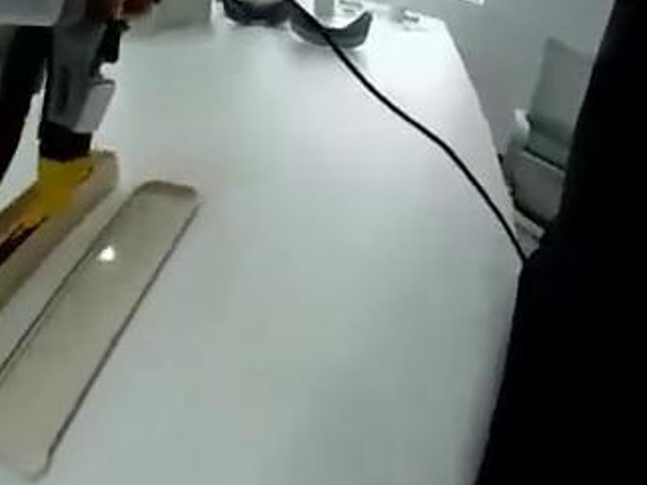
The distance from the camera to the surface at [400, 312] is 10.8 in.
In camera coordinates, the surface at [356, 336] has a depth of 9.9 in.
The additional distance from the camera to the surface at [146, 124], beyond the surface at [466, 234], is 2.8 in.
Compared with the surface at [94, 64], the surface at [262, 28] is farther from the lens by 28.2 in.
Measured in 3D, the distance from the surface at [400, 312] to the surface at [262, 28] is 33.2 in.
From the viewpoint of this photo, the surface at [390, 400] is 8.7 in away.
